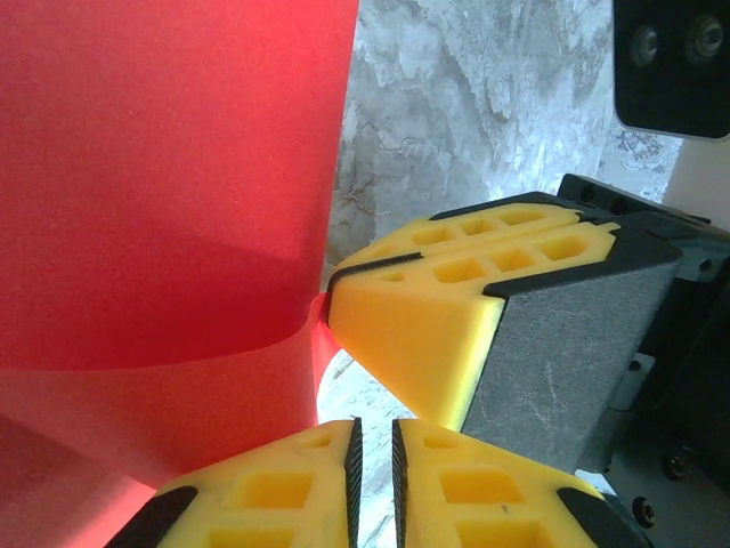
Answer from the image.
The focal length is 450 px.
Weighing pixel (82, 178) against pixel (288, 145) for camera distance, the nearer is pixel (82, 178).
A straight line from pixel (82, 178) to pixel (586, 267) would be 0.09 m long.
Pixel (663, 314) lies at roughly 0.10 m from the camera.
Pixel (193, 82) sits 0.07 m from the camera.
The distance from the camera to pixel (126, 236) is 0.07 m.
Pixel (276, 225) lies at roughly 0.10 m from the camera.
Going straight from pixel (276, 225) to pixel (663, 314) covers 0.09 m.
